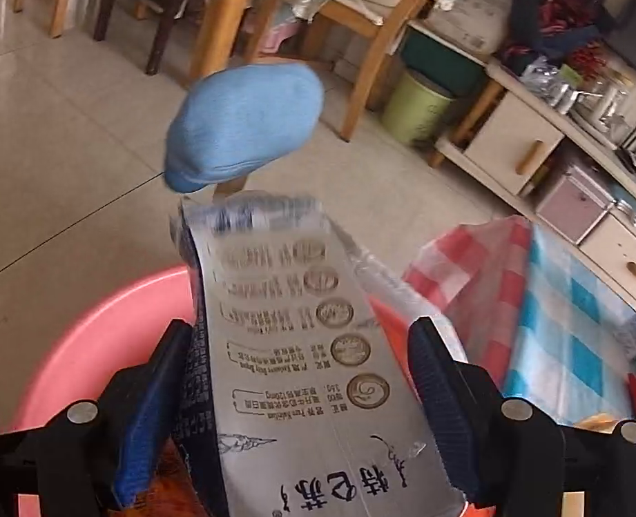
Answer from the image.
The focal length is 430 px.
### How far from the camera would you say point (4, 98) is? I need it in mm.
Roughly 896 millimeters from the viewpoint.

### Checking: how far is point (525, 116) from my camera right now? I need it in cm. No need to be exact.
Roughly 124 centimeters.

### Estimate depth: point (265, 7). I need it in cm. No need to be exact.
About 119 centimeters from the camera.

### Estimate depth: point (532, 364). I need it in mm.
Close to 324 millimeters.

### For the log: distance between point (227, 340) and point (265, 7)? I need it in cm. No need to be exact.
I'd say 137 centimeters.

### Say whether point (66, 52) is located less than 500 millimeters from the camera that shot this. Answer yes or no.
no

